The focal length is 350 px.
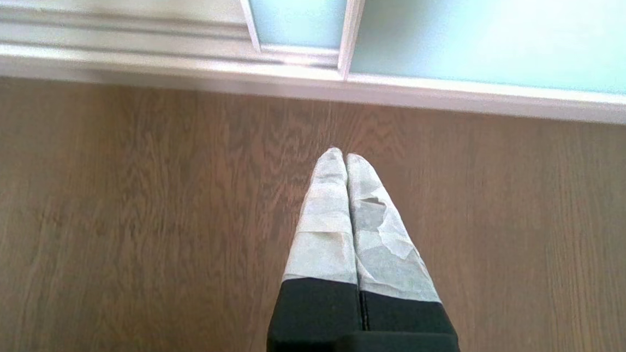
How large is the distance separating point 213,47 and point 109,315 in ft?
1.668

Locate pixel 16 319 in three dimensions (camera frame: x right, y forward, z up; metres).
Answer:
(-0.520, 0.599, -0.252)

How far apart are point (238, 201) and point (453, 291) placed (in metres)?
0.431

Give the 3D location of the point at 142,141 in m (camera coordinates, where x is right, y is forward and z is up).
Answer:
(-0.326, 0.667, 0.066)

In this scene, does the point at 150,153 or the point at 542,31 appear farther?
the point at 150,153

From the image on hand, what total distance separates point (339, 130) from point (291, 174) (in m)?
0.130

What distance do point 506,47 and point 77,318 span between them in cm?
83.1

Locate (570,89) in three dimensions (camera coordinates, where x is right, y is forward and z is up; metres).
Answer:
(0.456, 0.620, 0.153)

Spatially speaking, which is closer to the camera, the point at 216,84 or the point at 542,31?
the point at 542,31

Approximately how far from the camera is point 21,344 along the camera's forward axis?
0.591m

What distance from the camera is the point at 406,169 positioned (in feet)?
2.244

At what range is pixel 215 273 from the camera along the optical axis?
62.5cm

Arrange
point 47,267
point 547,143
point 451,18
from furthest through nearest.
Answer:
point 547,143
point 47,267
point 451,18

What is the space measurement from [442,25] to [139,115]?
1.829 feet

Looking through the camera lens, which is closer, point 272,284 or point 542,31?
point 542,31

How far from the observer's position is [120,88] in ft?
2.246

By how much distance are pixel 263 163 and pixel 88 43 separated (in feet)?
1.244

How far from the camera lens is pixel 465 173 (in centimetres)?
68.9

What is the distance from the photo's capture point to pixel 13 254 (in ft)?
2.029

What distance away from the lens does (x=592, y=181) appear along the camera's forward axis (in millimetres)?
696

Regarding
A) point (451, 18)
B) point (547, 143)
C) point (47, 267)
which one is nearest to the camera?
point (451, 18)

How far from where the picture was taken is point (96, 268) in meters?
0.619

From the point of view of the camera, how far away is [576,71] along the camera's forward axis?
56.5 cm
